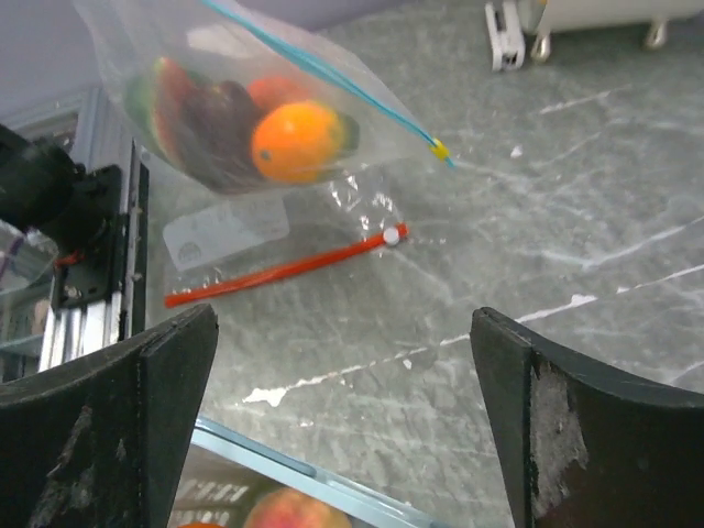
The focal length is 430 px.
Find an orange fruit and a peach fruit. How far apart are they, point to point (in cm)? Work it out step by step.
Orange fruit: pixel (298, 141), depth ≈ 30.3 cm
Peach fruit: pixel (294, 512), depth ≈ 28.4 cm
Gap in the image plane ≈ 25.0 cm
Depth gap = 30.3 - 28.4 = 1.9 cm
Distance = √(gap in the image plane² + depth gap²) = √(25.0² + 1.9²) = 25.1 cm
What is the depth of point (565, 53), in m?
0.525
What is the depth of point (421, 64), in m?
0.562
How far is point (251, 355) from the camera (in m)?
0.415
